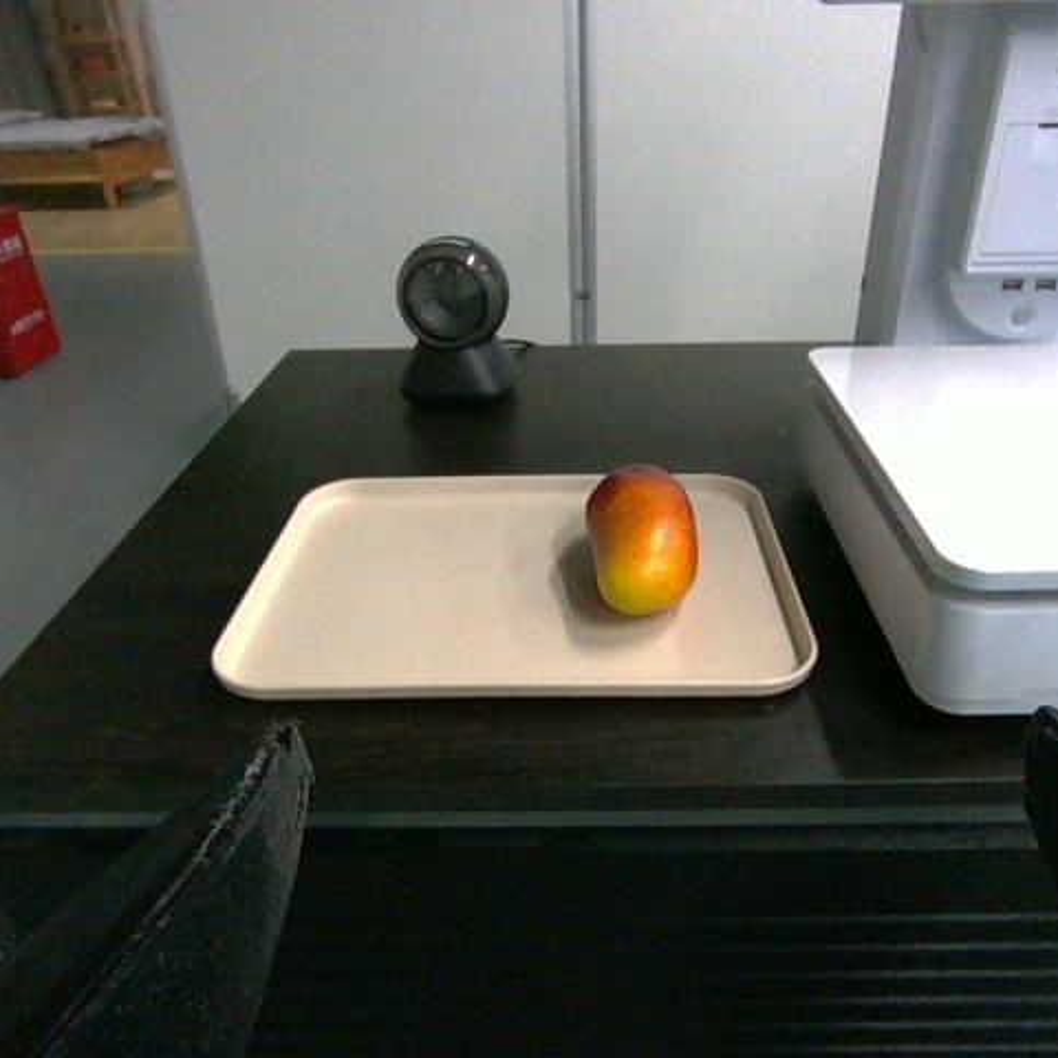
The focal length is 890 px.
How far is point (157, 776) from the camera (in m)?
0.390
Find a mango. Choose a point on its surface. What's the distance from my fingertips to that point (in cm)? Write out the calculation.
Where the fingertips would meet: at (662, 747), depth ≈ 10.0 cm
Mango: at (642, 538), depth ≈ 46.1 cm
Ahead = object depth - fingertip depth = 46.1 - 10.0 = 36.1 cm
Right of the fingertips ≈ 2.1 cm
Down from the fingertips ≈ -2.7 cm
Total distance = √(ahead² + right² + down²) = √(36.1² + 2.1² + (-2.7)²) = 36.3 cm
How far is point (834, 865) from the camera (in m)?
0.386
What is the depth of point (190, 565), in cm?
54.3
